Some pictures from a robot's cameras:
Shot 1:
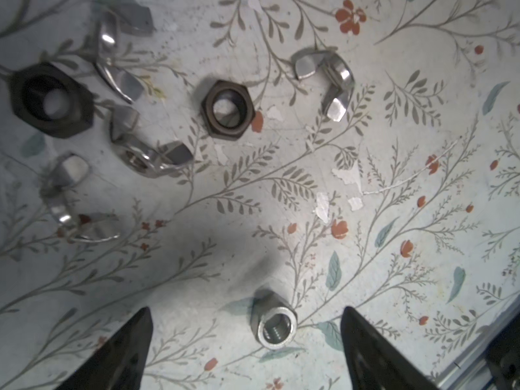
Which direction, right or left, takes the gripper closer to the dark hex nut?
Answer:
left
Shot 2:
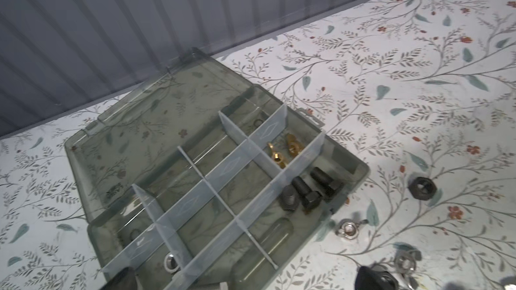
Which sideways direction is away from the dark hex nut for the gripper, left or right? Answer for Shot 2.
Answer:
left
